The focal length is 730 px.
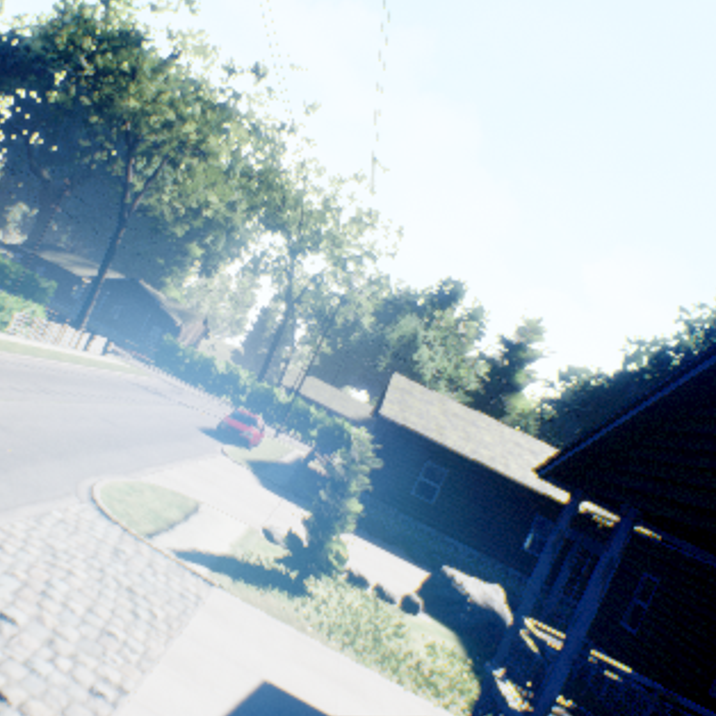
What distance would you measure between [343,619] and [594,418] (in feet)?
241

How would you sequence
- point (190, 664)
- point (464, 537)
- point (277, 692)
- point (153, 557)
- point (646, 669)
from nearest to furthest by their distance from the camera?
point (190, 664)
point (277, 692)
point (153, 557)
point (646, 669)
point (464, 537)

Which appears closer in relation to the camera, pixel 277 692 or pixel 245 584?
pixel 277 692

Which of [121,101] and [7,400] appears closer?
[7,400]

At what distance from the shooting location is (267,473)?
1221 inches

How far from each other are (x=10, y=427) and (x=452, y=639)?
12.1 meters

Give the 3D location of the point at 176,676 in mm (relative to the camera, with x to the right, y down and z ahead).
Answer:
(-2341, 4020, 9104)

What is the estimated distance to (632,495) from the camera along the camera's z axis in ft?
36.1

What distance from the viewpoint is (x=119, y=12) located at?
4025 cm

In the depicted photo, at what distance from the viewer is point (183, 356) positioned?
6465 centimetres

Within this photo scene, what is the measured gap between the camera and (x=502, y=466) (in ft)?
103

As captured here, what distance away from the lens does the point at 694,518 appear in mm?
9086

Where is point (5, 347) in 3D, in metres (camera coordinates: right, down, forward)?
(-14.77, -0.42, 28.75)

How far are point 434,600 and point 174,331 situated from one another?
61002 millimetres

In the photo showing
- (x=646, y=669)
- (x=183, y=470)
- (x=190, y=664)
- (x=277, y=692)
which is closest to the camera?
(x=190, y=664)

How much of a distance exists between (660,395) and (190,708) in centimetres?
717

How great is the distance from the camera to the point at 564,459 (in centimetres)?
1292

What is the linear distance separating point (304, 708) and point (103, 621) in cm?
304

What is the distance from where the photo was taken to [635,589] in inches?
844

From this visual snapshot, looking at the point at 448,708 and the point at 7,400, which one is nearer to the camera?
the point at 448,708

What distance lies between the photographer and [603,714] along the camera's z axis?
19.1 meters

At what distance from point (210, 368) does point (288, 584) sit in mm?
50176

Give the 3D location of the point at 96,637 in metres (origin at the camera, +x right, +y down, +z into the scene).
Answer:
(-3.31, 3.50, 8.88)
